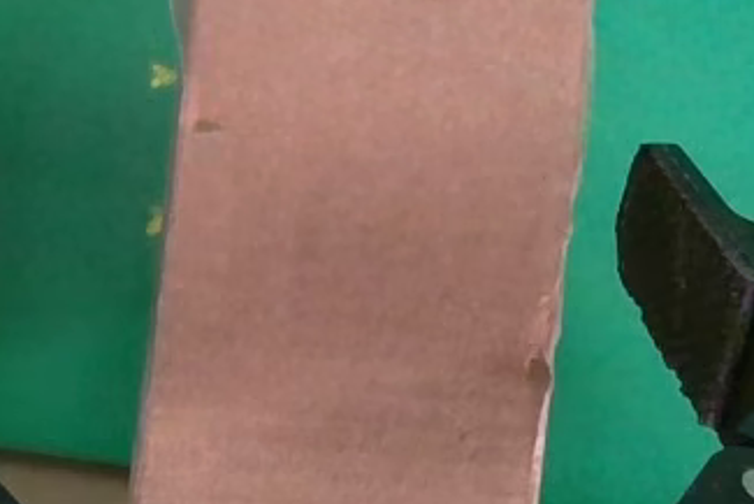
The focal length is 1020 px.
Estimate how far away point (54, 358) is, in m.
0.370
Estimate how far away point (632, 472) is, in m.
0.367
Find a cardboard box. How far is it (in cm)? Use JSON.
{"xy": [372, 358], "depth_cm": 13.2}
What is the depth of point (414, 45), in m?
0.131
